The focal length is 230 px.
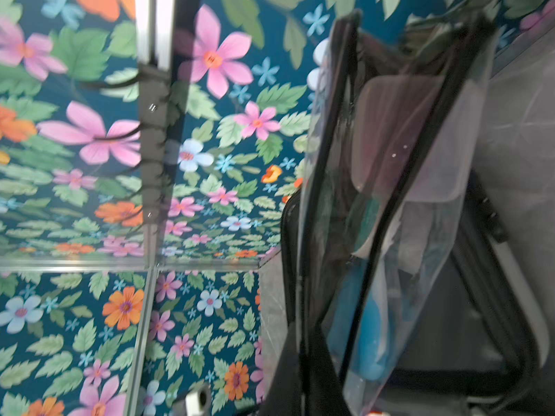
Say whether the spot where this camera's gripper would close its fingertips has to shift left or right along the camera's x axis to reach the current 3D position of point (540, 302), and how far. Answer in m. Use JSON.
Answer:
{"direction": "right", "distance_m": 0.275}

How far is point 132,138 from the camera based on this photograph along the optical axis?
0.40 meters

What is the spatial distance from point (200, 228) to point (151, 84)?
0.50 metres

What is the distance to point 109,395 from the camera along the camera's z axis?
0.76 meters

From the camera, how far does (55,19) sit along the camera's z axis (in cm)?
25.5

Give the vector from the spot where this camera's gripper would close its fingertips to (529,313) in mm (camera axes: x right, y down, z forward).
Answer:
(212, 39, 90)

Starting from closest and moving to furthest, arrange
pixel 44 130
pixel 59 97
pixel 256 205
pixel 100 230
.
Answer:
pixel 59 97
pixel 44 130
pixel 256 205
pixel 100 230

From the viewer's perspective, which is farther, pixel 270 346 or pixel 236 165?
pixel 270 346

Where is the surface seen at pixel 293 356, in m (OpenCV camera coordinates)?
(0.006, 0.043, 0.074)

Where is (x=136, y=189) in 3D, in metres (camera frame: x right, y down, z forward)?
(-0.295, -0.038, 0.529)

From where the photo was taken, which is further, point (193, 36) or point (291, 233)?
point (291, 233)

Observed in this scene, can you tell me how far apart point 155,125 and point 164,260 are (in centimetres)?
73.7

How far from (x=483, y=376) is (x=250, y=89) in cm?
40.5

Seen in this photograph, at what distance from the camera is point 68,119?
360mm

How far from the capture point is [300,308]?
0.09m

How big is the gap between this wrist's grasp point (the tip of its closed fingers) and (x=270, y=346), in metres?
0.83

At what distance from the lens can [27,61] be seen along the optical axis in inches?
11.42

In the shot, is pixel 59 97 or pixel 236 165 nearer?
pixel 59 97

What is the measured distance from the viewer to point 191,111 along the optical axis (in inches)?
14.45

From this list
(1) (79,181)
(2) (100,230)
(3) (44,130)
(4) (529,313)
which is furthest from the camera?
(2) (100,230)

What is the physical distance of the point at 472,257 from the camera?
0.21m

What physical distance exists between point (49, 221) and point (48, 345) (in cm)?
39.3

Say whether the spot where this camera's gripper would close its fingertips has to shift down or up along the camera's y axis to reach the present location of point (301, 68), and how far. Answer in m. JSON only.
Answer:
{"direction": "up", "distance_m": 0.227}

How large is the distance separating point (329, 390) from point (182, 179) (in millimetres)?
519

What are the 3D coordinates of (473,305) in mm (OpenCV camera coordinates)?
(192, 89, 212)

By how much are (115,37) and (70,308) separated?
2.813ft

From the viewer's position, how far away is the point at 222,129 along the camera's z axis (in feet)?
1.32
